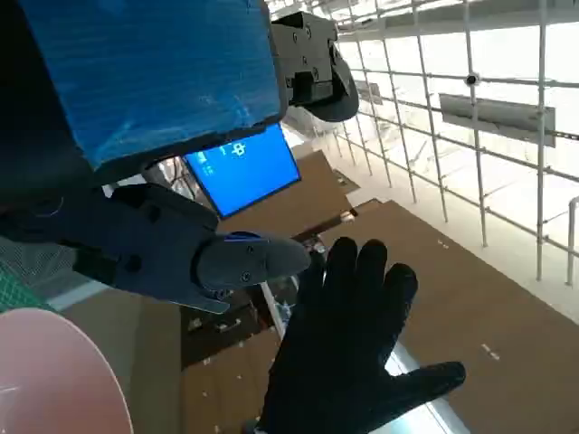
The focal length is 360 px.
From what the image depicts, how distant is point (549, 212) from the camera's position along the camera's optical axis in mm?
2680

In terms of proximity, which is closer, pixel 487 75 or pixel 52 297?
pixel 52 297

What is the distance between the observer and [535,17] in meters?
2.255

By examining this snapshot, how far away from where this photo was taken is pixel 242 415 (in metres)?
2.155

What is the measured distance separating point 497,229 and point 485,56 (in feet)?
4.727

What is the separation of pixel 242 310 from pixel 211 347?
0.400m

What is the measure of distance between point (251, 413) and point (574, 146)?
2747 mm

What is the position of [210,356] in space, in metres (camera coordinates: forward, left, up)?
(2.596, 0.573, -1.010)

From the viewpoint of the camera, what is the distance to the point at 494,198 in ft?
10.371

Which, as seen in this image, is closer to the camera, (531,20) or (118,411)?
(118,411)

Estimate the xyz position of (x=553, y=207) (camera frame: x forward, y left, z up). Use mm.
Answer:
(2643, -1993, 89)

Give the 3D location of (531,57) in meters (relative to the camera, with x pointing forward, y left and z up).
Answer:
(2.422, -1.677, 1.118)

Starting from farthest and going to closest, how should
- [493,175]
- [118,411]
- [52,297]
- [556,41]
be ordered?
[493,175] → [556,41] → [52,297] → [118,411]

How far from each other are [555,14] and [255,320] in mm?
2866

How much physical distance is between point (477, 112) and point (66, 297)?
3.219 metres

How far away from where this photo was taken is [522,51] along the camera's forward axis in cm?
247.1

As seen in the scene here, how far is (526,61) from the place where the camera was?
2.469 meters

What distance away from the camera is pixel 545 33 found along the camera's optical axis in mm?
2273

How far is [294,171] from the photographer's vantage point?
116.7 centimetres

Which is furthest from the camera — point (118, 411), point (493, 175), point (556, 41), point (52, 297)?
point (493, 175)

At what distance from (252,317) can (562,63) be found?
2.780 metres

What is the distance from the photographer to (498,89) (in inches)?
108.30

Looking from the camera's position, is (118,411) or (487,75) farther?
(487,75)
